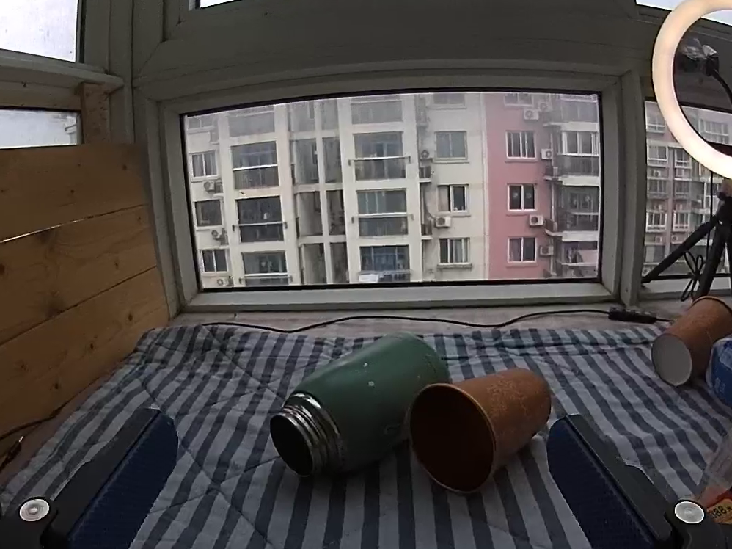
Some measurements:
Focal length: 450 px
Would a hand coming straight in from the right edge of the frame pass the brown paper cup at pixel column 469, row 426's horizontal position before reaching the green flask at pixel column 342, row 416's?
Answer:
yes
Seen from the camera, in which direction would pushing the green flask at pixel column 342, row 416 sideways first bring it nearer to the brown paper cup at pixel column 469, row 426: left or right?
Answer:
right
